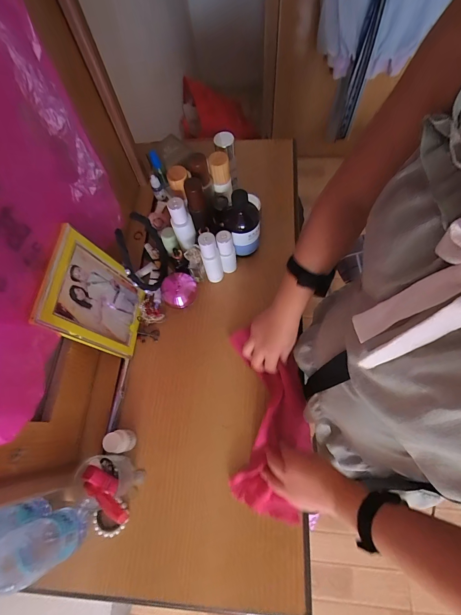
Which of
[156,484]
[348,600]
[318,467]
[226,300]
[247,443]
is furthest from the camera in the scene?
[348,600]

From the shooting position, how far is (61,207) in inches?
20.34

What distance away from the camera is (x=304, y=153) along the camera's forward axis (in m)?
1.464

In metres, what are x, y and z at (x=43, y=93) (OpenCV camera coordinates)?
(-0.245, -0.279, 0.398)

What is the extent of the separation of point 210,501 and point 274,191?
2.358ft

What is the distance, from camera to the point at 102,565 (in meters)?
0.477

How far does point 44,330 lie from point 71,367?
16.5 centimetres

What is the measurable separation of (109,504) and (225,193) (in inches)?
22.36

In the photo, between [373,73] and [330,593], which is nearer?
[330,593]

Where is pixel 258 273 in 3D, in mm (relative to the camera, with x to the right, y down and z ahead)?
(62, -75, 676)

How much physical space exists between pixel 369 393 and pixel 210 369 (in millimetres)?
403

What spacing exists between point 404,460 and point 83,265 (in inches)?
21.08

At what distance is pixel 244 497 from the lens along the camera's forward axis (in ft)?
1.642

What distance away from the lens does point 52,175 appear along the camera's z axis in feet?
1.535

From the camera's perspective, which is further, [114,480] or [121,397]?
[121,397]

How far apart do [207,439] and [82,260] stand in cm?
39.5

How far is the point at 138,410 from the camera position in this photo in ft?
1.917

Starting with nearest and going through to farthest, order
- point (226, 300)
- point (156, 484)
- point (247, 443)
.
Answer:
point (156, 484)
point (247, 443)
point (226, 300)

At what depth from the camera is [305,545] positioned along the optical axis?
489 mm

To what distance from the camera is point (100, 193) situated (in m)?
0.524

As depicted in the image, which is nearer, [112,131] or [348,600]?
[112,131]

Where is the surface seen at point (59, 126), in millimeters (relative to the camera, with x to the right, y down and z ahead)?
(-240, -255, 429)

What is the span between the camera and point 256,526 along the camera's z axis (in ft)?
1.664
